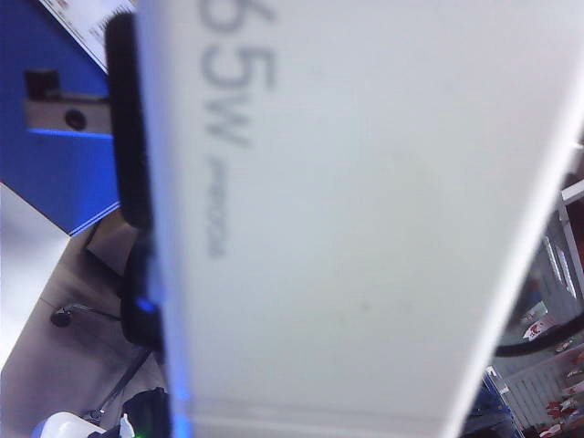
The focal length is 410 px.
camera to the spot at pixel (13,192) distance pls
0.621 m
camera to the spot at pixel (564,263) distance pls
2.244 m
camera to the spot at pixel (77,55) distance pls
0.532 m
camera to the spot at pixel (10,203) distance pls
0.605 m
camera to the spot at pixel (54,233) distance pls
0.654 m
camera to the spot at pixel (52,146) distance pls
0.603 m
